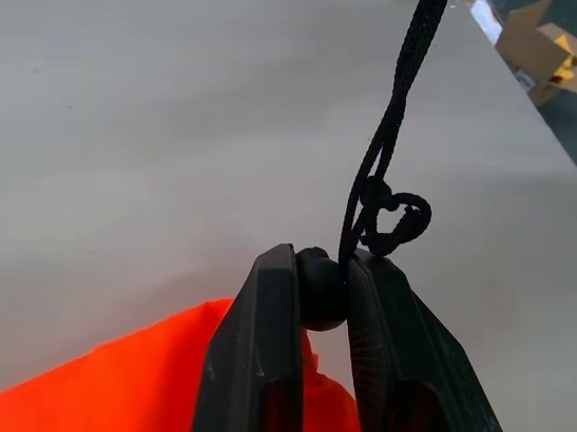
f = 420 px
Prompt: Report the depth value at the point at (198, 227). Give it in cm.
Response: approx. 15.2 centimetres

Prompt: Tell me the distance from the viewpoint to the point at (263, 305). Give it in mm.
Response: approx. 72 millimetres

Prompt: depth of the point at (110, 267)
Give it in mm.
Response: approx. 136 millimetres

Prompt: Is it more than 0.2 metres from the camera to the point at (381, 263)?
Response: no

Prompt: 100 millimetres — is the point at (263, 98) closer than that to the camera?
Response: no

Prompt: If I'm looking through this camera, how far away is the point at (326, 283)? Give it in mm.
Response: approx. 91 millimetres

